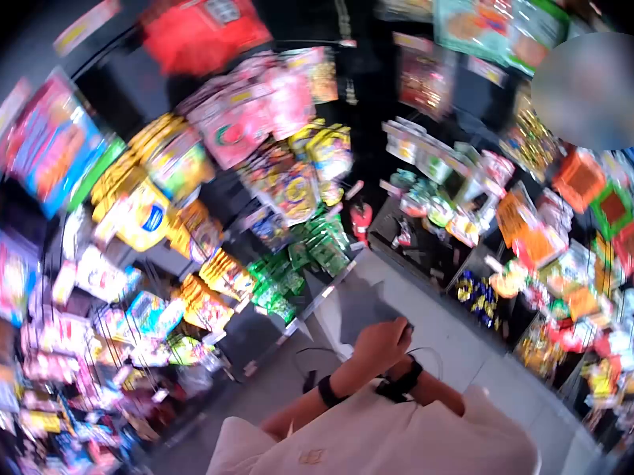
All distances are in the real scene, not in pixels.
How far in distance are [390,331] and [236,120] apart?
2.157 feet

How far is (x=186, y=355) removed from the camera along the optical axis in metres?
0.940

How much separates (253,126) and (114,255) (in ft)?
1.962

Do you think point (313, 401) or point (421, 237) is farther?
point (421, 237)

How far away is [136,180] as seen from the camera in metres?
0.480

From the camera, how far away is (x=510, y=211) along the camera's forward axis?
2.340 feet

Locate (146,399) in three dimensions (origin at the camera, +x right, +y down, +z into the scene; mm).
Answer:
(-932, 850, 848)

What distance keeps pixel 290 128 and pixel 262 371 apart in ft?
4.531

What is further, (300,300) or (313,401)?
(300,300)

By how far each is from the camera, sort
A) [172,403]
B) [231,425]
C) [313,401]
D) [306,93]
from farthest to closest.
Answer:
[172,403]
[306,93]
[313,401]
[231,425]

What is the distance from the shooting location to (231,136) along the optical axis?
0.636 metres

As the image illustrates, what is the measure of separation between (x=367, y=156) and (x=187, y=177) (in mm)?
1441

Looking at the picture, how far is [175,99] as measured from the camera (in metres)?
0.563

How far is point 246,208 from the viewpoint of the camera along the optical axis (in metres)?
1.102

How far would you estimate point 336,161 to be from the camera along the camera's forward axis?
928mm

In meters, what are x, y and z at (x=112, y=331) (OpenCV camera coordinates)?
(-0.858, 0.372, 0.691)

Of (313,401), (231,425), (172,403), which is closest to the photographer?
(231,425)

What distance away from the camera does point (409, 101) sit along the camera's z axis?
2.318 feet

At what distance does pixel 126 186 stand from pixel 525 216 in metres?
1.132

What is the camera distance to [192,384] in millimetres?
1186

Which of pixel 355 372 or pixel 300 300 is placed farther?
pixel 300 300

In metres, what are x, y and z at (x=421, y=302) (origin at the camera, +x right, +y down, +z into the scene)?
(0.673, 0.412, 1.426)

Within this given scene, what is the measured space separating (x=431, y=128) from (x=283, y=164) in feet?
1.930
